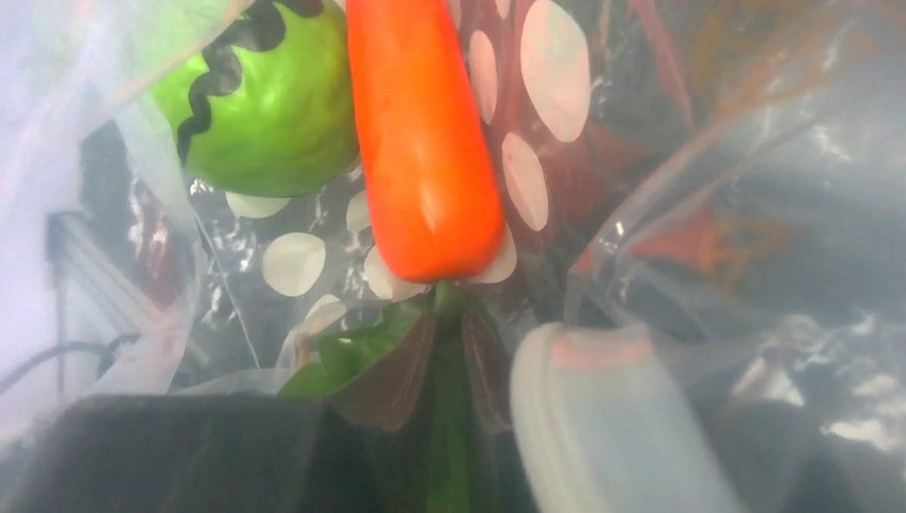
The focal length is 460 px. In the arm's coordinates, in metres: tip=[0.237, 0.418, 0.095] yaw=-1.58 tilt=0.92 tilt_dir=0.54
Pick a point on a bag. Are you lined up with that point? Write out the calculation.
Bag: at (597, 160)
Spot straight below the gripper: (543, 285)
Offset right in the picture: about 0.023 m
Offset up in the picture: about 0.055 m
Picture right, in the arm's axes = (cos(yaw), sin(yaw)) = (cos(-1.58), sin(-1.58)) = (-0.009, -1.000)
Picture up, in the arm's axes = (-sin(yaw), cos(yaw)) = (1.000, -0.009)
Move = offset right * picture right + offset up * picture up = 0.023 * (-0.009, -1.000) + 0.055 * (1.000, -0.009) = (0.055, -0.023) m
Goal = tip + move = (0.237, 0.418) + (0.055, -0.023) = (0.292, 0.395) m
Distance to move = sqrt(0.055^2 + (-0.023)^2) = 0.060 m
Lined up (within 0.02 m)? 0.060 >= 0.02, so no
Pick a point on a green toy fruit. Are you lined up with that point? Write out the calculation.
Green toy fruit: at (268, 102)
Spot straight below the gripper: (543, 285)
Offset right in the picture: about -0.052 m
Offset up in the picture: about 0.071 m
Picture right, in the arm's axes = (cos(yaw), sin(yaw)) = (cos(-1.58), sin(-1.58)) = (-0.009, -1.000)
Picture up, in the arm's axes = (-sin(yaw), cos(yaw)) = (1.000, -0.009)
Move = offset right * picture right + offset up * picture up = -0.052 * (-0.009, -1.000) + 0.071 * (1.000, -0.009) = (0.071, 0.051) m
Goal = tip + move = (0.237, 0.418) + (0.071, 0.051) = (0.308, 0.469) m
Distance to move = sqrt(0.071^2 + 0.051^2) = 0.087 m
Lined up (within 0.02 m)? 0.087 >= 0.02, so no
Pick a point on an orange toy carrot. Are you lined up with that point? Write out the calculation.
Orange toy carrot: at (422, 139)
Spot straight below the gripper: (543, 285)
Offset right in the picture: about -0.011 m
Offset up in the picture: about 0.058 m
Picture right, in the arm's axes = (cos(yaw), sin(yaw)) = (cos(-1.58), sin(-1.58)) = (-0.009, -1.000)
Picture up, in the arm's axes = (-sin(yaw), cos(yaw)) = (1.000, -0.009)
Move = offset right * picture right + offset up * picture up = -0.011 * (-0.009, -1.000) + 0.058 * (1.000, -0.009) = (0.058, 0.010) m
Goal = tip + move = (0.237, 0.418) + (0.058, 0.010) = (0.295, 0.428) m
Distance to move = sqrt(0.058^2 + 0.010^2) = 0.059 m
Lined up (within 0.02 m)? 0.059 >= 0.02, so no
